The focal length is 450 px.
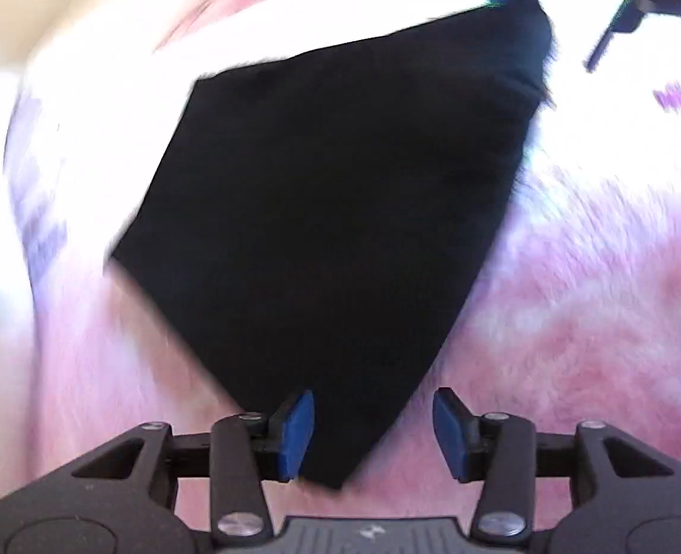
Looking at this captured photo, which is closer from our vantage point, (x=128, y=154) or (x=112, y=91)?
(x=128, y=154)

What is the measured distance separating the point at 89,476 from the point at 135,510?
0.02m

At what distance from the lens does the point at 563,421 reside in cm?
15.3

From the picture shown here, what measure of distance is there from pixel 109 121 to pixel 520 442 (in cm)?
101.8

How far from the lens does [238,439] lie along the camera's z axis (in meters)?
0.09

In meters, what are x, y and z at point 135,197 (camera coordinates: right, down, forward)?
(-0.271, -0.106, 0.538)

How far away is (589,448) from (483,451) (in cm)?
2.3

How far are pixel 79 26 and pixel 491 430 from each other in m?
1.20

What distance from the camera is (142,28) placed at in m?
0.87

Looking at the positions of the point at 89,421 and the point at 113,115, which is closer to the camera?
the point at 89,421

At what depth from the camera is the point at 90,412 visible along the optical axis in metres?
0.41

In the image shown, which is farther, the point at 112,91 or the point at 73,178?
the point at 112,91

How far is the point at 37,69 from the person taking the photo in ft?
2.85

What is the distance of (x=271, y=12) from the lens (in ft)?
1.78

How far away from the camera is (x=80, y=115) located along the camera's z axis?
801mm

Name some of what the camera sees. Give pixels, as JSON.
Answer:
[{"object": "pink fuzzy blanket", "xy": [649, 296]}]

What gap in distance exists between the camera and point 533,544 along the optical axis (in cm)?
5.5

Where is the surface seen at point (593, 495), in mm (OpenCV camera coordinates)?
(44, 38, 62)
